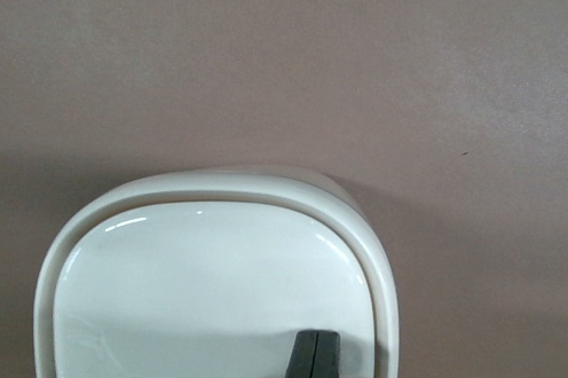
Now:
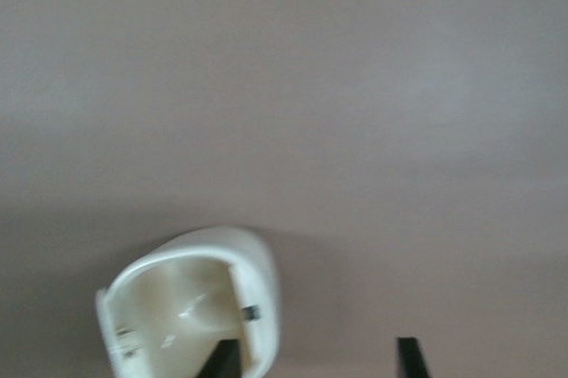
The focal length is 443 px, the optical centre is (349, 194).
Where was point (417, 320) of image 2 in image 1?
out of view
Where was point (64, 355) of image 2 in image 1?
[0, 342]
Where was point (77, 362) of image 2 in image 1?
[19, 357]
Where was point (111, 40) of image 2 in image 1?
out of view
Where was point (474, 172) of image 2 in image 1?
out of view
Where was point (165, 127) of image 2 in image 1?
out of view
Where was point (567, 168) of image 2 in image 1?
out of view
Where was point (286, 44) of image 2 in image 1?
out of view
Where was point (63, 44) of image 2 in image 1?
out of view
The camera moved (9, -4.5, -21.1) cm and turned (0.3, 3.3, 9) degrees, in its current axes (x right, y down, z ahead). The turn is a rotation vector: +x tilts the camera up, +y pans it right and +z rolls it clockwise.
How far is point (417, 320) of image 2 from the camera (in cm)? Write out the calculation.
In image 1: out of view, so can't triangulate
Depth ≈ 51.1 cm
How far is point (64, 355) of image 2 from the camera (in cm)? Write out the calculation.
In image 1: (0, 342)
Lens distortion: small
Corrected for the turn = (0, 342) rotated by (-0.3, -3.3, -9) degrees = (-14, 409)
Parallax in x = -14 − 64 = -78 px
Pixels from centre = -14 − 349 = -363 px
Depth = (focal length × move right − pixels from centre × move ahead) ÷ parallax = (443 × 9 − (-363) × (-21.1)) ÷ (-78) = (3987 − 7659.3) ÷ (-78) = -3672.3 ÷ (-78) = 47.1 cm
